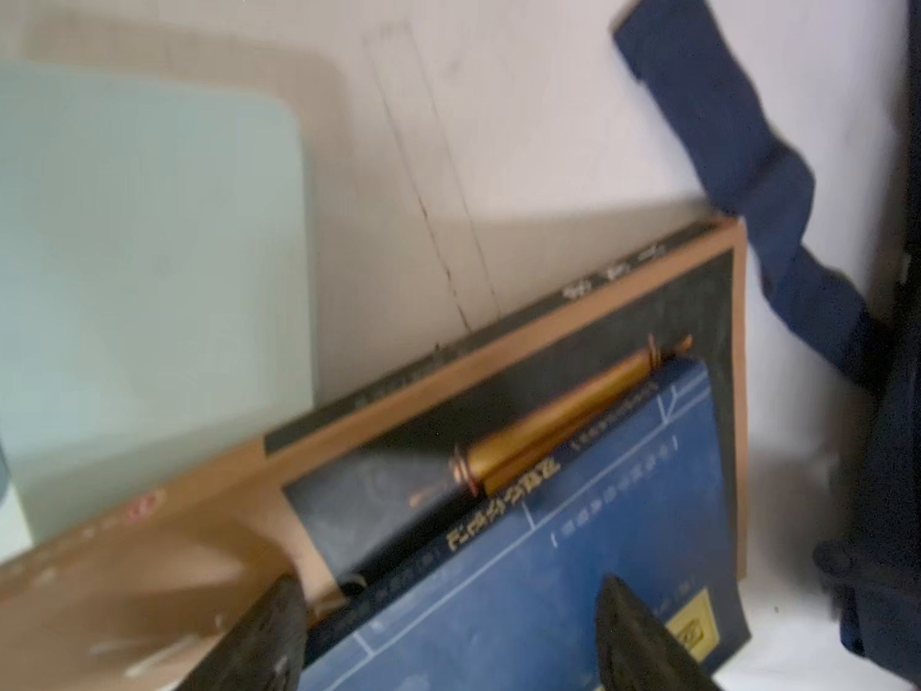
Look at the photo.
> Robot: what's my move to the dark strap @ (x=756, y=177) in my own frame, on all axes? No need to be exact.
9 cm right; 8 cm up; 7 cm forward
